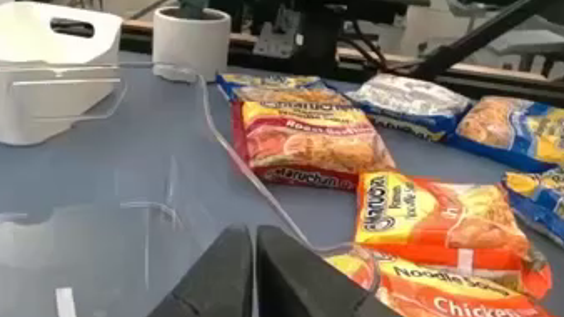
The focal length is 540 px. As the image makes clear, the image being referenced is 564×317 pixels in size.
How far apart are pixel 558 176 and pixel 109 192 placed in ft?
1.22

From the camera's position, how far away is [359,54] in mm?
815

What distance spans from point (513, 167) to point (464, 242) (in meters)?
0.24

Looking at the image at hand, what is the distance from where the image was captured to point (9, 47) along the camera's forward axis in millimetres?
552

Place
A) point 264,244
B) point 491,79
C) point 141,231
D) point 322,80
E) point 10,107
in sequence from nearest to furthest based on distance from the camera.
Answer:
point 264,244 < point 141,231 < point 10,107 < point 322,80 < point 491,79

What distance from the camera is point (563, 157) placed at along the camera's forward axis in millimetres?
551

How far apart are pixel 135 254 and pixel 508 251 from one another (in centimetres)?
22.9

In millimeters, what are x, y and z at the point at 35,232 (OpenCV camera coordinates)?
(-167, 51, 347)

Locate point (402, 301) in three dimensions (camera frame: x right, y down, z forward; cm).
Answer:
(5.7, 6.9, 27.5)

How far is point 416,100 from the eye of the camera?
0.63 m

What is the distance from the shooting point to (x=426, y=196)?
0.40m

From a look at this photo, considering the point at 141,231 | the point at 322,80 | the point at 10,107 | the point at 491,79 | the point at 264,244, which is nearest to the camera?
the point at 264,244

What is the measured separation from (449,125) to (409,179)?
190 millimetres

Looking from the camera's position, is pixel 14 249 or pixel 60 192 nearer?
pixel 14 249

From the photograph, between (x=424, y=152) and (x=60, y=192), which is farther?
(x=424, y=152)

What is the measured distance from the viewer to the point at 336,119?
1.685 feet

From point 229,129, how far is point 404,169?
0.17 m

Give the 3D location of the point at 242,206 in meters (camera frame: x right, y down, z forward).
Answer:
(-0.032, 0.037, 0.418)

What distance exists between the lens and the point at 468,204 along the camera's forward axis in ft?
1.29

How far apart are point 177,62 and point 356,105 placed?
223mm

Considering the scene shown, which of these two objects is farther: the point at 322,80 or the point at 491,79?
the point at 491,79

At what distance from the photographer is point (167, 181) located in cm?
43.5

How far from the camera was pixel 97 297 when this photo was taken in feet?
0.99
